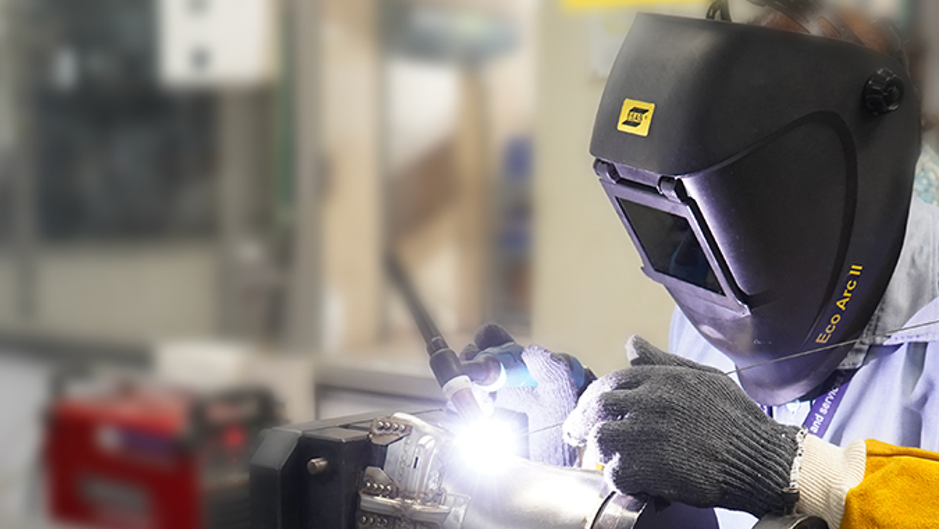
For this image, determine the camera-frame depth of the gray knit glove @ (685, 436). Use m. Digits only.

1.205

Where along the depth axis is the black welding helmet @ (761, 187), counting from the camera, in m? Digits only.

1.189

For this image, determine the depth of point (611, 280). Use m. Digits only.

1.354

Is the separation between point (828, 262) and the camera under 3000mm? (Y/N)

Y

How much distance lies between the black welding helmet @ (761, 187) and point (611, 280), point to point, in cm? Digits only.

21.3

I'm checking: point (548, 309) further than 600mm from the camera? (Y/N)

Y

